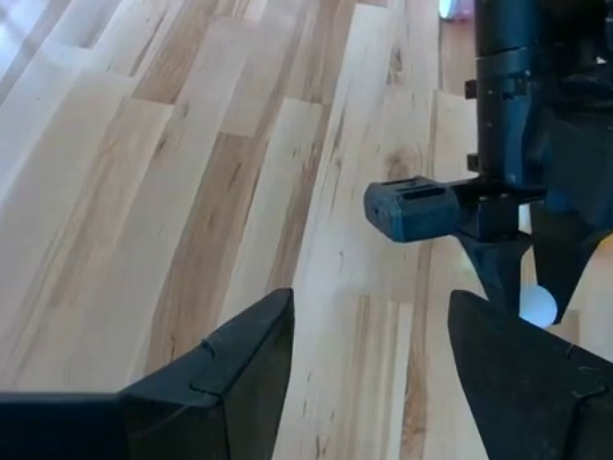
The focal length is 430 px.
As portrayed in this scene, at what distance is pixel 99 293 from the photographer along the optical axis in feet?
0.99

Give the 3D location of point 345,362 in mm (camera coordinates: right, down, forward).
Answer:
(26, 88, 283)

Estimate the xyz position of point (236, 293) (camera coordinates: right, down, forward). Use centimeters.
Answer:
(-4.8, 4.4, 30.3)

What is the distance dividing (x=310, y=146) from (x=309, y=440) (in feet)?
0.72

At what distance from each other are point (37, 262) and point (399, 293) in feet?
0.83

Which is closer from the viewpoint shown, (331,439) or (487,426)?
(487,426)

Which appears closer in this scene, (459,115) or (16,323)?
(16,323)

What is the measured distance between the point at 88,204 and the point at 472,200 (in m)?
0.27

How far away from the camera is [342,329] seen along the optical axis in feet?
0.96

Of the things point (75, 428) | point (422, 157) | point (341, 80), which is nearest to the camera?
point (75, 428)

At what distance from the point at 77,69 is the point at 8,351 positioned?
9.42 inches

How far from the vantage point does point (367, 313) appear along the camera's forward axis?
0.978 ft

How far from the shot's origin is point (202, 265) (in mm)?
311

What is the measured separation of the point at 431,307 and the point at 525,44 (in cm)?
18.2

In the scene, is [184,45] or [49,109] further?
[184,45]

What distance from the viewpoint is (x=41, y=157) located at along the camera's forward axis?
34.7cm

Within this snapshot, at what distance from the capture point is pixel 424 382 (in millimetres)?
278

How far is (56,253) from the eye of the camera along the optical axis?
31.3cm

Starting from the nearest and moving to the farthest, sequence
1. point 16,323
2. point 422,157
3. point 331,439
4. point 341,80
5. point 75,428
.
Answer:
point 75,428, point 331,439, point 16,323, point 422,157, point 341,80

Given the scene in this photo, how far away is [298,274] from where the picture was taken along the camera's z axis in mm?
310

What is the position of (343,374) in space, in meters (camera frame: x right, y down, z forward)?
(0.025, 0.095, 0.280)

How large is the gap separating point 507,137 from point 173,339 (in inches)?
9.18

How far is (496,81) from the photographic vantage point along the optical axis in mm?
190
